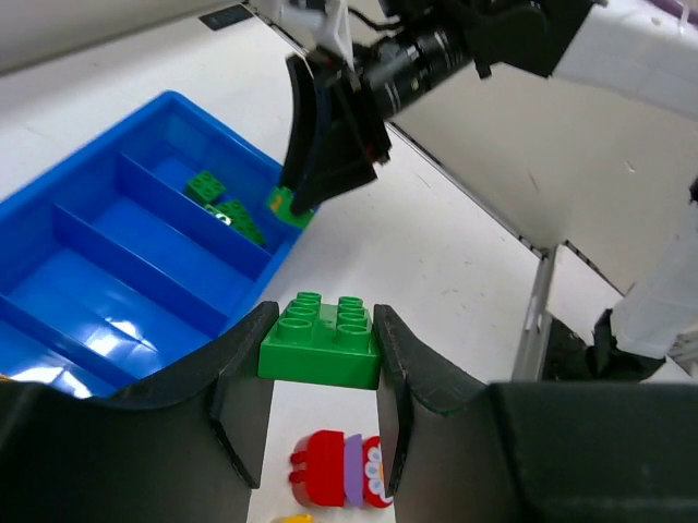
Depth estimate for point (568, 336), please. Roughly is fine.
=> 690 mm.
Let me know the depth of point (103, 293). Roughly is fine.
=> 393 mm.
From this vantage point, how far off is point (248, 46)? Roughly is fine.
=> 683 mm.
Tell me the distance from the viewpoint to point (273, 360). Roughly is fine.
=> 114 mm.
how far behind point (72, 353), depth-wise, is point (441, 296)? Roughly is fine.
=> 259 mm.
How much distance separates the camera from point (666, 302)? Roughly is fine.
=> 459 mm.
